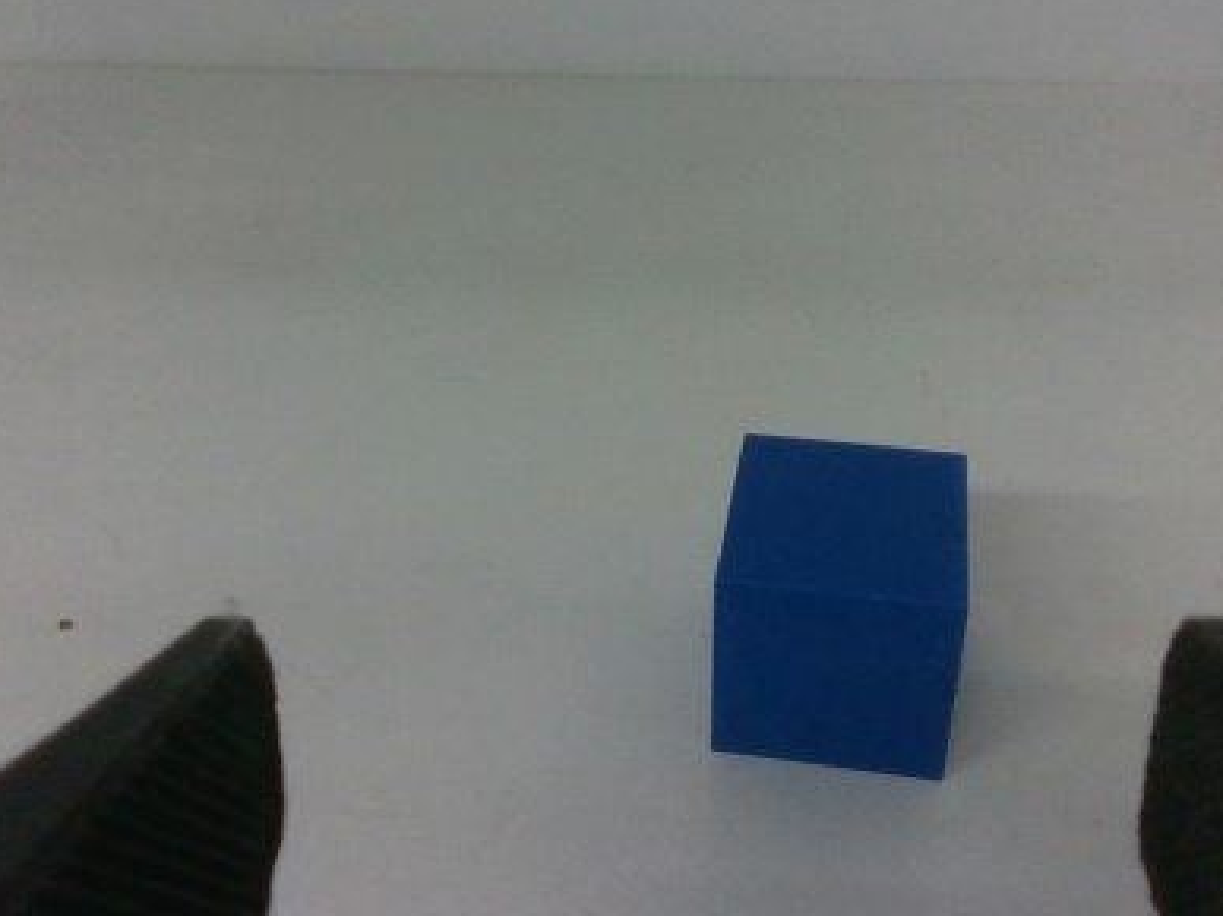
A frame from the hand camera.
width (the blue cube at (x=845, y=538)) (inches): 2
